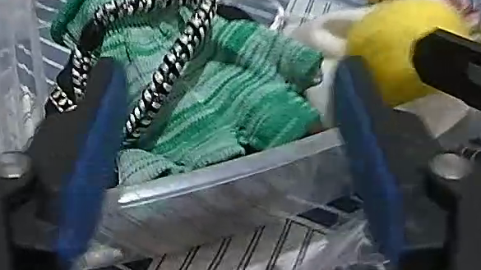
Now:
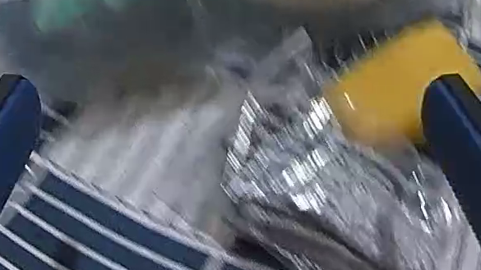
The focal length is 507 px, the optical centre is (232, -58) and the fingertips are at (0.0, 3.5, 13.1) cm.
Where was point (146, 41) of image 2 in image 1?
[226, 206]
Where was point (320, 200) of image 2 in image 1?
out of view
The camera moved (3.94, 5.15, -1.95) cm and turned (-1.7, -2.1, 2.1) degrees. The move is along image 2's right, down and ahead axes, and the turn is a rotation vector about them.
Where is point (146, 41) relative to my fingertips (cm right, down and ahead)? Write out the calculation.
In image 1: (226, 206)
Lens distortion: too large to triangulate
Estimated depth ≈ 18.0 cm
Right of the camera = (x - centre x) · depth / focal length = (146 - 232) · 18.0 / 507 = -3.1 cm
Down from the camera = (y - centre y) · depth / focal length = (41 - (-58)) · 18.0 / 507 = 3.5 cm
From the fingertips = (right, down, depth) - fingertips = (-3.1, 3.5, 18.0) - (0.0, 3.5, 13.1) = (-3.1, 0.0, 4.9) cm
Between the fingers? no
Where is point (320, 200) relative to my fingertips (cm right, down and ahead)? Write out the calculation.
In image 1: out of view, so can't triangulate
Estimated depth ≈ 13.7 cm
Right of the camera ≈ 2.7 cm
Down from the camera ≈ 7.8 cm
From the fingertips = (right, down, depth) - fingertips = (2.7, 7.8, 13.7) - (0.0, 3.5, 13.1) = (2.7, 4.3, 0.6) cm
Between the fingers? no
